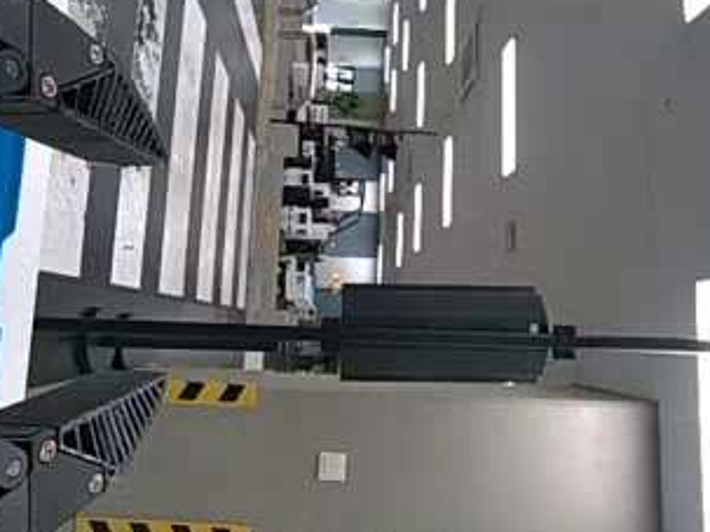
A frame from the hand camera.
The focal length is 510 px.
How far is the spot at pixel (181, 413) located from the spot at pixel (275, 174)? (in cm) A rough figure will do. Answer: about 548 cm
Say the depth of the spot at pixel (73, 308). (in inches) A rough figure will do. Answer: about 86 in
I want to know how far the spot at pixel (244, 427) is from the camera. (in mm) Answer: about 2331 mm
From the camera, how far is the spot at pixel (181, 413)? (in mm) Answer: about 2323 mm
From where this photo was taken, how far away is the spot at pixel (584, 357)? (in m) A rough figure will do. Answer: about 3.15 m
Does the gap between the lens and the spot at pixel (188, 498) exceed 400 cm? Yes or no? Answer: no
